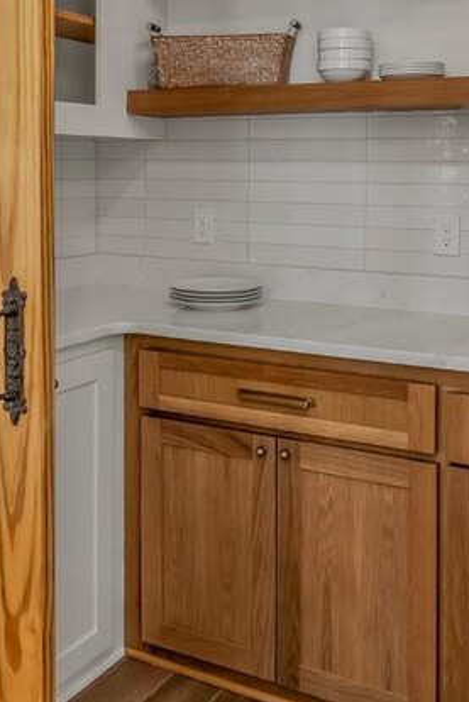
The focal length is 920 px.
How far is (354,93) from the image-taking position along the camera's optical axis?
7.29 ft

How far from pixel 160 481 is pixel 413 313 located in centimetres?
80

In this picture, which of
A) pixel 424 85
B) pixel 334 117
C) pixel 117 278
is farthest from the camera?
pixel 117 278

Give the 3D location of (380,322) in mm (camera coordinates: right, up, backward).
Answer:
(375, 79, -2378)

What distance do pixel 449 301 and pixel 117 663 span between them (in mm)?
1296

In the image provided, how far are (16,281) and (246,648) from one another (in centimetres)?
135

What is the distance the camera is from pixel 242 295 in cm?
258

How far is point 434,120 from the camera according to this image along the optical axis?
2.38 metres

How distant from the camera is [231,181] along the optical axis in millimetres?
2758

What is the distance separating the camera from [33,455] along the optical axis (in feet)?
4.85

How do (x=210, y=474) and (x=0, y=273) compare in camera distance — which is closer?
(x=0, y=273)

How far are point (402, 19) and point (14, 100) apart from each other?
4.61 ft

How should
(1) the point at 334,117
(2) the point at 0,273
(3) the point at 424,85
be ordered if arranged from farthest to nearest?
(1) the point at 334,117 > (3) the point at 424,85 > (2) the point at 0,273

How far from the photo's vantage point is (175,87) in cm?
250

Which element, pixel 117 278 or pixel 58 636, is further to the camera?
pixel 117 278

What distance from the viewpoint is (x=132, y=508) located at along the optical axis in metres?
2.54

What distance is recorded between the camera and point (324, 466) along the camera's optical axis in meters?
2.24

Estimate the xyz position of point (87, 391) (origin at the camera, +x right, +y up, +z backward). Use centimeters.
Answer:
(-37, -9, -235)

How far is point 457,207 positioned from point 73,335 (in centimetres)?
105

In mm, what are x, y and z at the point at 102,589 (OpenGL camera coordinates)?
(-338, -596, -2531)

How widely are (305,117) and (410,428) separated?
3.27 ft

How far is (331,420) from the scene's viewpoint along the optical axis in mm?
2202

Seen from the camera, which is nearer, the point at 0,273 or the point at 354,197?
the point at 0,273
